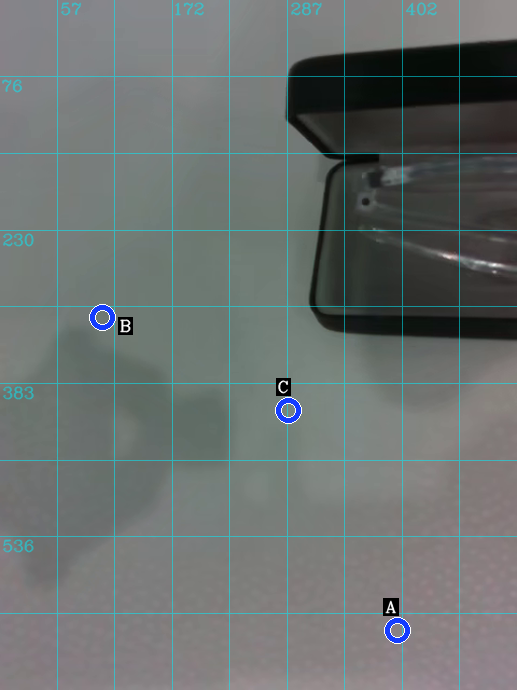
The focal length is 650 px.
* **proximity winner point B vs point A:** Point A.
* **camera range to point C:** 24.4cm.
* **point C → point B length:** 9.9cm.
